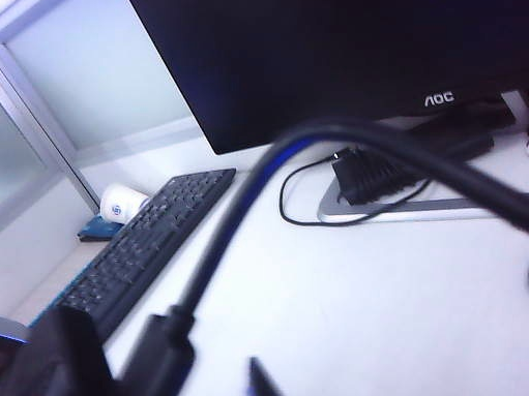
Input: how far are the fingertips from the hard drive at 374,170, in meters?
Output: The gap is 0.438 m.
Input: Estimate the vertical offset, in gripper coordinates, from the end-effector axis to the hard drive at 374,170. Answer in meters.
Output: Shift 0.165 m down.
